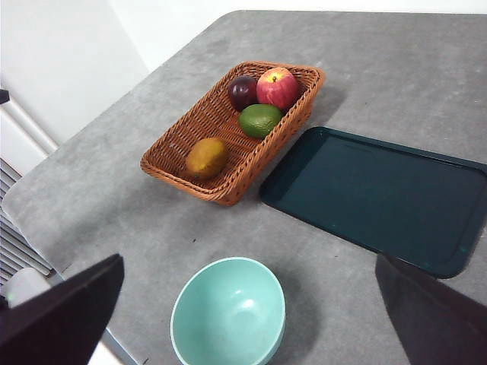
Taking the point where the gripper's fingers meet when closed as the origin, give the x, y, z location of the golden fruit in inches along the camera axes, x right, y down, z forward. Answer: (-2.6, -2.6, 15.2)
